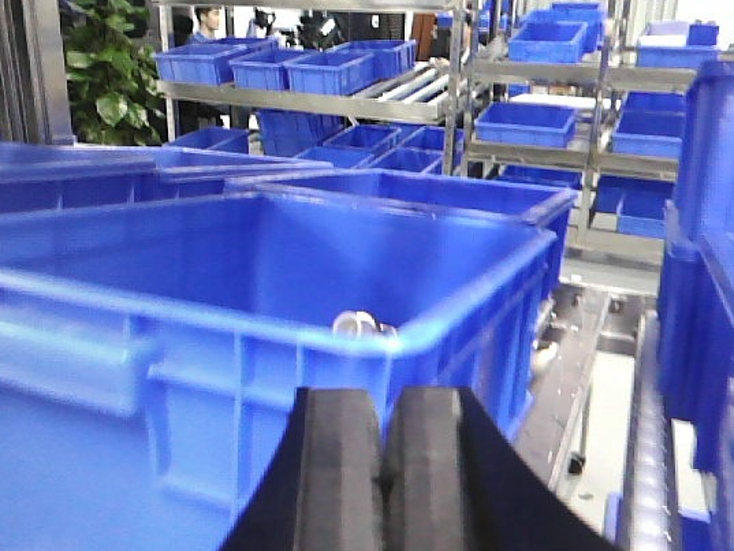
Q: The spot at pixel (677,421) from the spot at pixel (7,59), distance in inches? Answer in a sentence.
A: The segment joining the spot at pixel (677,421) and the spot at pixel (7,59) has a length of 42.7 inches.
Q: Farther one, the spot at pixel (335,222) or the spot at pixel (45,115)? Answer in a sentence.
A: Of the spot at pixel (335,222) and the spot at pixel (45,115), the more distant from the viewpoint is the spot at pixel (45,115).
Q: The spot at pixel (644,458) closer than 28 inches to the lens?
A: yes
